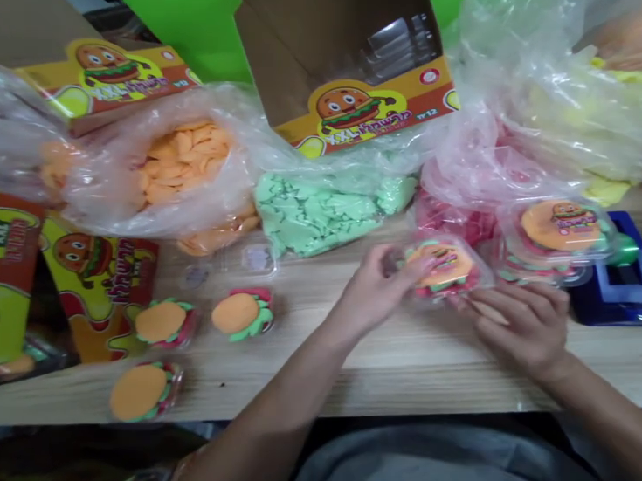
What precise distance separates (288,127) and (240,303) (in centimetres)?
27.6

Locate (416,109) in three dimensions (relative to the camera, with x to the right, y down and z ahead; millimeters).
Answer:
(96, -175, 251)

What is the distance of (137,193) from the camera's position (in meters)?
0.477

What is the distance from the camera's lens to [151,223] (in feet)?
1.161

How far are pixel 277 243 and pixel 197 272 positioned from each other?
0.447 feet

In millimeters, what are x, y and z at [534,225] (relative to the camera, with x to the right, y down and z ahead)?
(180, -16, 205)

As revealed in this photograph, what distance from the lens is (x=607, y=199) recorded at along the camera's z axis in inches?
11.68

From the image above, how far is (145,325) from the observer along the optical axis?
1.286 ft

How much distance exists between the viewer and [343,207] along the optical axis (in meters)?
0.364

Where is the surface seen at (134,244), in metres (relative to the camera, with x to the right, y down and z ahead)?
(-0.268, 0.005, 0.458)

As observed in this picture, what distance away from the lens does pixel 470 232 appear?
322 millimetres

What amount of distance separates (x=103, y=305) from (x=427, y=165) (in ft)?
1.466

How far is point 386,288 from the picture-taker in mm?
224

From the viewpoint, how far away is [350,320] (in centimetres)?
22.2

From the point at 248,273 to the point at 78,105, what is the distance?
0.360 m

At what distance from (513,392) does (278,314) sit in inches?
11.06

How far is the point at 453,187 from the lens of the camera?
27.9 centimetres

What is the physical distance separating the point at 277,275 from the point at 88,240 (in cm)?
23.6
